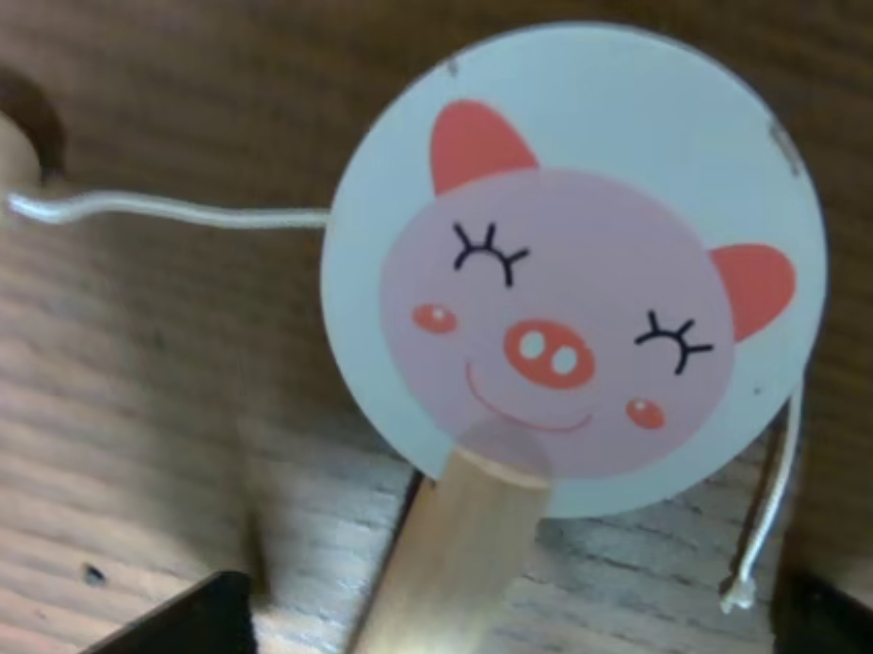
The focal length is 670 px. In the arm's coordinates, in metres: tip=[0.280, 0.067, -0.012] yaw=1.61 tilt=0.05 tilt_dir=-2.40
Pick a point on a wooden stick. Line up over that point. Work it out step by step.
Wooden stick: pixel (444, 601)
Going straight down, the gripper lands at: (500, 598)
Error right in the picture ~ -0.006 m
Error up in the picture ~ 0.012 m
Picture right, in the arm's axes = (cos(yaw), sin(yaw)) = (cos(1.61), sin(1.61)) = (-0.039, 0.999)
Picture up, in the arm's axes = (-sin(yaw), cos(yaw)) = (-0.999, -0.039)
Move = error right * picture right + error up * picture up = -0.006 * (-0.039, 0.999) + 0.012 * (-0.999, -0.039) = (-0.012, -0.006) m
Target = tip + move = (0.280, 0.067) + (-0.012, -0.006) = (0.268, 0.061) m
Length of the move = sqrt((-0.012)**2 + (-0.006)**2) = 0.013 m
Lined up before the move (within 0.02 m)? 0.013 < 0.02, so yes
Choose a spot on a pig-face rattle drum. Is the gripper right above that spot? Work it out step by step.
Pig-face rattle drum: pixel (574, 271)
Going straight down, the gripper lands at: (500, 598)
Error right in the picture ~ 0.008 m
Error up in the picture ~ 0.052 m
Picture right, in the arm's axes = (cos(yaw), sin(yaw)) = (cos(1.61), sin(1.61)) = (-0.039, 0.999)
Picture up, in the arm's axes = (-sin(yaw), cos(yaw)) = (-0.999, -0.039)
Move = error right * picture right + error up * picture up = 0.008 * (-0.039, 0.999) + 0.052 * (-0.999, -0.039) = (-0.052, 0.006) m
Target = tip + move = (0.280, 0.067) + (-0.052, 0.006) = (0.228, 0.073) m
Length of the move = sqrt((-0.052)**2 + 0.006**2) = 0.052 m
Lined up (within 0.02 m)? 0.052 >= 0.02, so no
